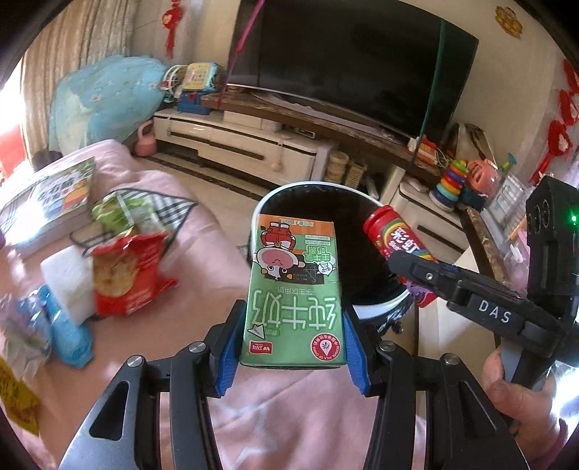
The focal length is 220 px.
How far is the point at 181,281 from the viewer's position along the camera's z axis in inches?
7.18

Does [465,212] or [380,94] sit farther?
[380,94]

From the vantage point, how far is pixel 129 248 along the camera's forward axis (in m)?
0.15

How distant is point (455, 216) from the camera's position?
2.623ft

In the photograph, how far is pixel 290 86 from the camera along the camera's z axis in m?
0.91

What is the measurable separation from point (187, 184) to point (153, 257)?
1062 millimetres

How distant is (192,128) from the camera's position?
3.379ft

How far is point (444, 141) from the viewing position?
2.718 feet

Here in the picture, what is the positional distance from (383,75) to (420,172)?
0.47m

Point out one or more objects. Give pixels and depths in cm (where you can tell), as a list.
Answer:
- pink bed cover [203,231]: 22.4 cm
- white tissue pack [69,282]
- green milk carton [294,289]: 10.5 cm
- blue wrapper [69,336]
- green bag [123,213]: 18.7 cm
- tube [394,242]: 16.4 cm

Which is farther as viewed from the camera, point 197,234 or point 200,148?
point 200,148

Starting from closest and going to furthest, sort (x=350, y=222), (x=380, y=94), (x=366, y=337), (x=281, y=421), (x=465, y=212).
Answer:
(x=366, y=337), (x=281, y=421), (x=350, y=222), (x=465, y=212), (x=380, y=94)

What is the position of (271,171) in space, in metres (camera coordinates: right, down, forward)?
(-0.103, -0.371, 1.031)

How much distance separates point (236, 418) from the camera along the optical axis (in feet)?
0.38

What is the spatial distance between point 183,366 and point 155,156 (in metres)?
1.60

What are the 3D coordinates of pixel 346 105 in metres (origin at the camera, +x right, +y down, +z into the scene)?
(0.254, -0.675, 0.871)

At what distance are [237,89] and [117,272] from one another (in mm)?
1297

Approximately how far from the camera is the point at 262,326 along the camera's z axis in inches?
3.69
